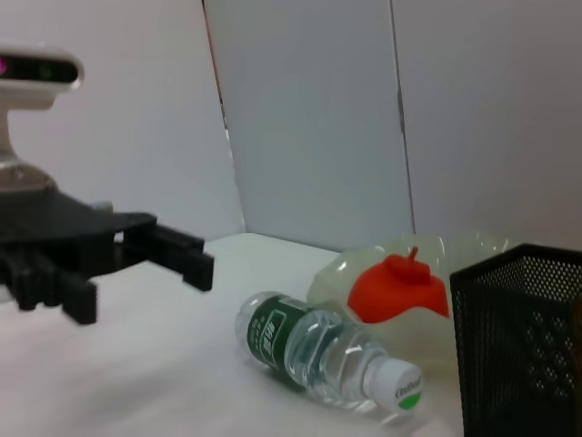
<question>Looking at the bottle, how wide is it?</question>
<answer>Side to side, the width of the bottle is about 6.1 centimetres.</answer>
